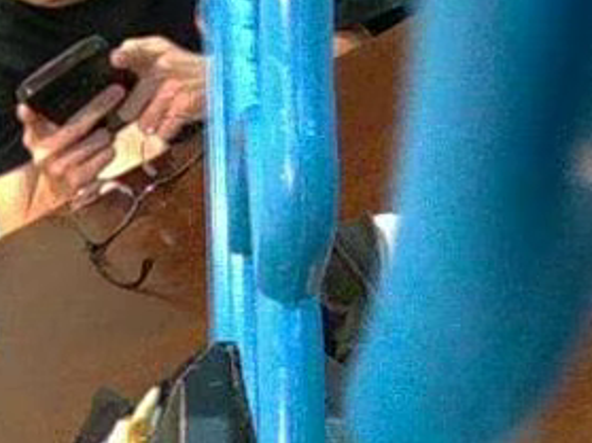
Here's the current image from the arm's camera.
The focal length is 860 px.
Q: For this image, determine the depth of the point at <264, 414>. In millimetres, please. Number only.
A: 75
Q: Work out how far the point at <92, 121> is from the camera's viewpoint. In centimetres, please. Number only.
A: 69.7
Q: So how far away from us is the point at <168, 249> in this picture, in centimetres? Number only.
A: 56.3
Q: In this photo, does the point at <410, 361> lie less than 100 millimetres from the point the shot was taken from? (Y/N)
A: Y
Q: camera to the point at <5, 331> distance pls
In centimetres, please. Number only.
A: 62.5
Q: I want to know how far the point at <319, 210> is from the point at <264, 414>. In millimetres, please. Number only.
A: 20
